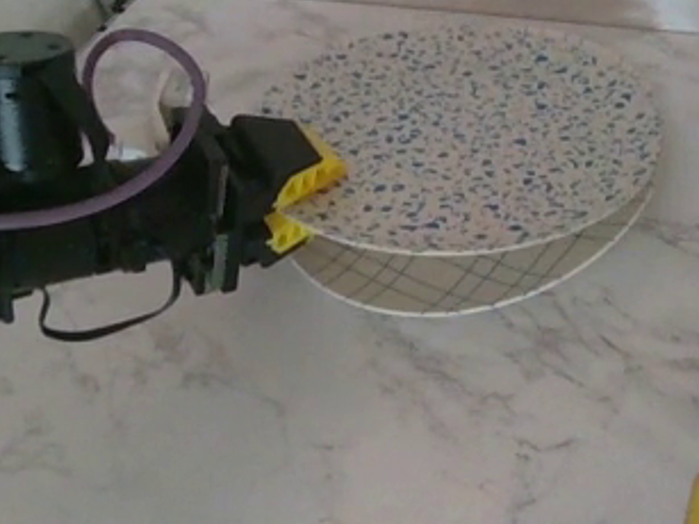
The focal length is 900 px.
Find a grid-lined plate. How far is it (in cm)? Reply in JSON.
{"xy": [372, 279], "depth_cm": 53.0}
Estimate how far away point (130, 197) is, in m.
0.432
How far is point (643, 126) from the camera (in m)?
0.530
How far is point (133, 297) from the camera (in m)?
0.601
